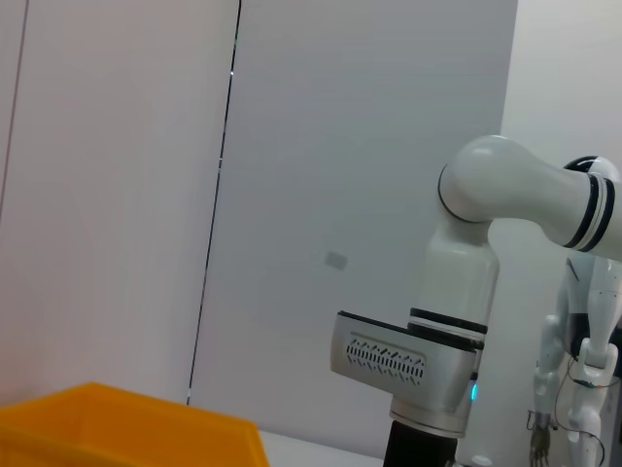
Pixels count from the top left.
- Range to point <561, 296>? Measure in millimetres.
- Around 2187 mm.
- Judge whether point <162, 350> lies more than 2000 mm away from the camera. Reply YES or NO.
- NO.
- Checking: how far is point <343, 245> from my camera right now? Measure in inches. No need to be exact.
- Around 33 in.
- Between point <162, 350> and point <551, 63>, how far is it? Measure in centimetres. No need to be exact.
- Around 224 cm.
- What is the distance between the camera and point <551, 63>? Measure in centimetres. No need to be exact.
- Around 248 cm.
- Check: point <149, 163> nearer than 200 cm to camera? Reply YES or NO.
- YES.
